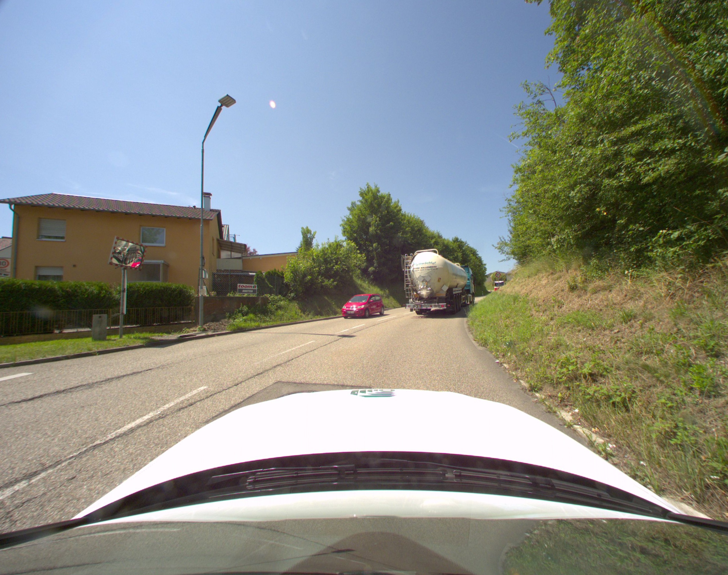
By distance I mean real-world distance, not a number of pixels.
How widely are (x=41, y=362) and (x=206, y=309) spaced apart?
621 centimetres

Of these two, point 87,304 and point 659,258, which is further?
point 87,304

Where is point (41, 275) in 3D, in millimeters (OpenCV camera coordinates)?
(-18319, -606, 15259)

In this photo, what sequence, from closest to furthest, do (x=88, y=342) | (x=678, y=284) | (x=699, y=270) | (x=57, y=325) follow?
(x=699, y=270) → (x=678, y=284) → (x=88, y=342) → (x=57, y=325)

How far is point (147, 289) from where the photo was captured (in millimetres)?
11336

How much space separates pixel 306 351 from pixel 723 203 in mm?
8132

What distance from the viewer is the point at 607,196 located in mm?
5139

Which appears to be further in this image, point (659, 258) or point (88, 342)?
point (88, 342)

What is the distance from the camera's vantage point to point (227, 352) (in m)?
7.66

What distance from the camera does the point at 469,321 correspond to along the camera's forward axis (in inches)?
420

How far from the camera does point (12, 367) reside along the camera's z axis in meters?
6.05

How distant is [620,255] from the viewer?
5.39 meters

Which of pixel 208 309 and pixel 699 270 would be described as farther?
pixel 208 309

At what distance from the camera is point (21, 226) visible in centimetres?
1500

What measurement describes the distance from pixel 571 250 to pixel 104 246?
23.5 m

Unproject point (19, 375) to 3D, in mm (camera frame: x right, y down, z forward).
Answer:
(-7266, 1837, 5668)

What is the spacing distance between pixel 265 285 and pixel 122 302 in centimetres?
653

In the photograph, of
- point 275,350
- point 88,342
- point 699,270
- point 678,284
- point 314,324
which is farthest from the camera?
point 314,324

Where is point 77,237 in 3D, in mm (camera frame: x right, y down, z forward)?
(-17001, -2758, 15890)

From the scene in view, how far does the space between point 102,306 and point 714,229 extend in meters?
16.0

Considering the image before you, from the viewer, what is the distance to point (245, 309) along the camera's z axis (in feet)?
44.3

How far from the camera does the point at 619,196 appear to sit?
5.33 m

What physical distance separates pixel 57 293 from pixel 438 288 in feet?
52.1
